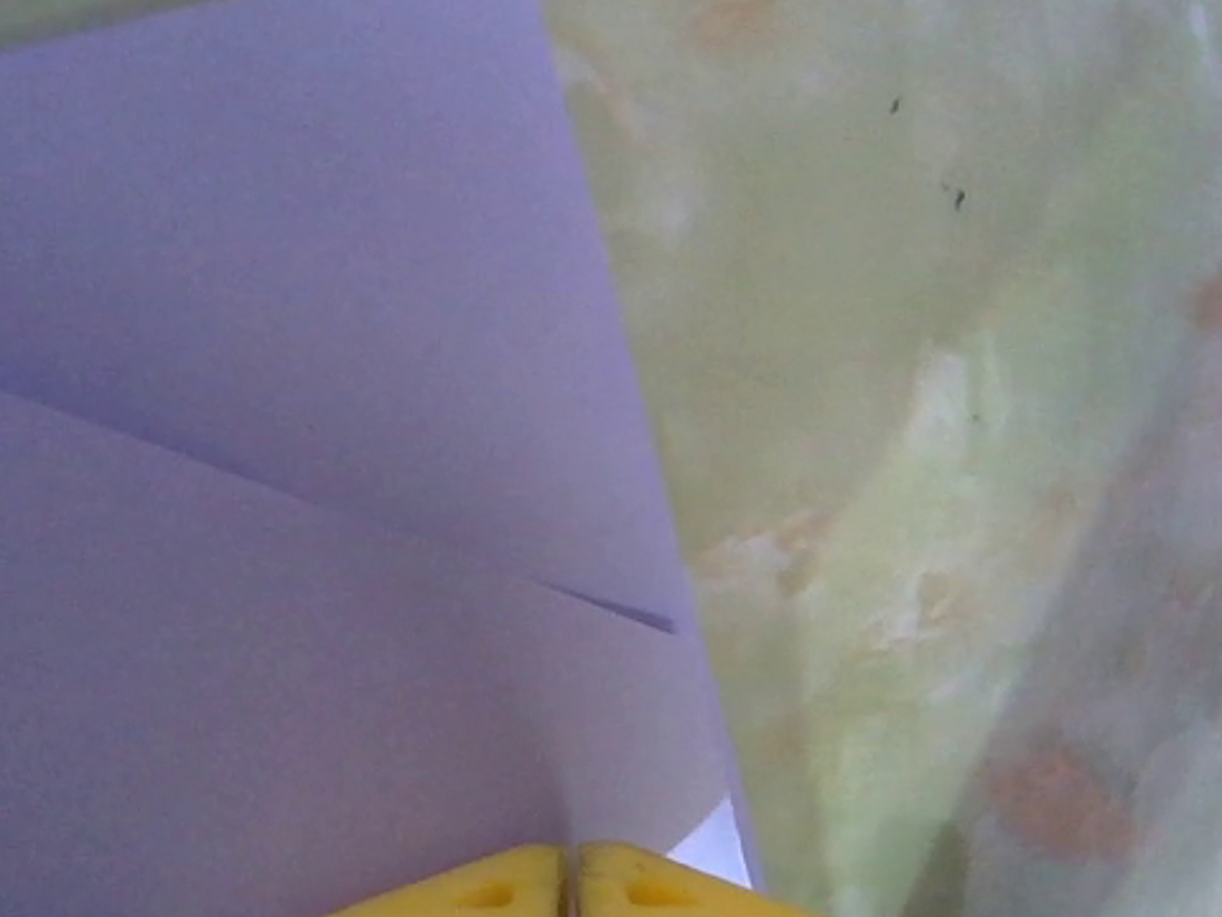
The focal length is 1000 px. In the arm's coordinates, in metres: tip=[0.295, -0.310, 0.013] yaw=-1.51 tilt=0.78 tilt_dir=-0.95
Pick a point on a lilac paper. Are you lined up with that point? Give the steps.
Lilac paper: pixel (202, 543)
Where the gripper would land if lowered vertically: (569, 829)
Error right in the picture ≈ -0.034 m
Error up in the picture ≈ 0.031 m
Picture right, in the arm's axes = (cos(yaw), sin(yaw)) = (cos(-1.51), sin(-1.51)) = (0.061, -0.998)
Picture up, in the arm's axes = (-sin(yaw), cos(yaw)) = (0.998, 0.061)
Move = error right · picture right + error up · picture up = -0.034 · (0.061, -0.998) + 0.031 · (0.998, 0.061) = (0.029, 0.036) m
New position = tip + move = (0.295, -0.310) + (0.029, 0.036) = (0.324, -0.274) m
Length of the move = √(0.029² + 0.036²) = 0.046 m
Lined up (within 0.02 m)? 0.046 ≥ 0.02, so no
